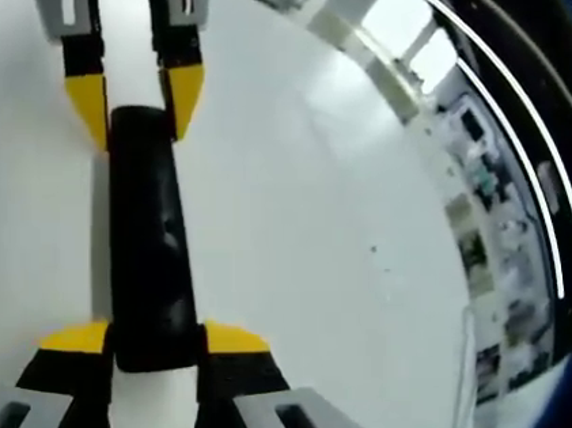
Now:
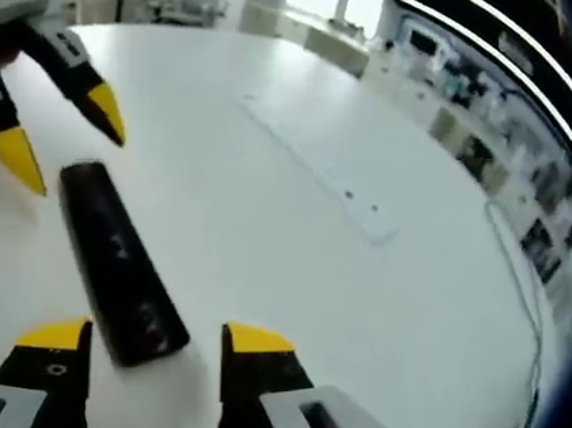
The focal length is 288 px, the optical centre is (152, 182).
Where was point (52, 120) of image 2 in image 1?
[119, 51]
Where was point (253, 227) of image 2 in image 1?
[287, 248]
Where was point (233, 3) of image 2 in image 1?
[312, 1]
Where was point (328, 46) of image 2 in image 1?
[385, 82]
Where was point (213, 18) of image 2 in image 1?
[289, 6]
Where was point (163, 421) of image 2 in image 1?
[149, 421]
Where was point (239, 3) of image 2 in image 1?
[319, 4]
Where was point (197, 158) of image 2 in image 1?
[256, 153]
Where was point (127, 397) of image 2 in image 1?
[122, 390]
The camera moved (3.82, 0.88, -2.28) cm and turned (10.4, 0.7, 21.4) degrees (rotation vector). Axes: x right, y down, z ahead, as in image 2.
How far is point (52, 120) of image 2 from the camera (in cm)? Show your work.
In image 1: (119, 51)
Lens distortion: too large to triangulate
Depth by eye ~ 29.3 cm
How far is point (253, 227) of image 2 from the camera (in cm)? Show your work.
In image 1: (287, 248)
Lens distortion: too large to triangulate
Depth by eye ~ 21.0 cm
